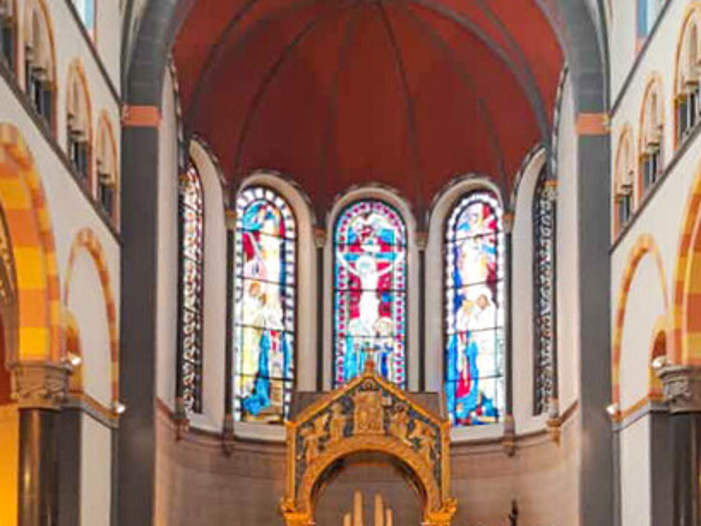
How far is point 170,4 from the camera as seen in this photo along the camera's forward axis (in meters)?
33.8

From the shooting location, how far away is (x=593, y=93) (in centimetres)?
3359

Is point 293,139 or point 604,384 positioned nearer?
point 604,384

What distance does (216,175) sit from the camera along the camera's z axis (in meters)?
43.3

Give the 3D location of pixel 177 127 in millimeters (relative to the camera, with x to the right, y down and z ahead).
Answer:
(-3316, -2597, 39629)

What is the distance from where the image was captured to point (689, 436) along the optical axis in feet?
93.7

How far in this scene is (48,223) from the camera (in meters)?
26.7

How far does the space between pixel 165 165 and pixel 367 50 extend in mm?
7301

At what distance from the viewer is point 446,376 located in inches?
1781

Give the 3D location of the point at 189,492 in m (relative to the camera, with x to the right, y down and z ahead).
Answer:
(-3.16, 4.51, 40.56)

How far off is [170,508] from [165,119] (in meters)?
7.36

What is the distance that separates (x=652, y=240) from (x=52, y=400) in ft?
28.7

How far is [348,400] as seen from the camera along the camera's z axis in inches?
1574

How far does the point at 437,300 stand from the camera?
149ft

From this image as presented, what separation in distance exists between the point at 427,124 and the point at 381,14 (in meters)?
3.33

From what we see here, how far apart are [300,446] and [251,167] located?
7.36 metres

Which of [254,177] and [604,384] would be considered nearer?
[604,384]

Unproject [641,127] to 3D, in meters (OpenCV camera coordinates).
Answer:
(4.28, -1.99, 30.10)

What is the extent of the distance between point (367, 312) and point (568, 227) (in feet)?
29.0

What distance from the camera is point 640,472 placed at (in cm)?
3086

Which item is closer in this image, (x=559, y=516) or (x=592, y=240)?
(x=592, y=240)
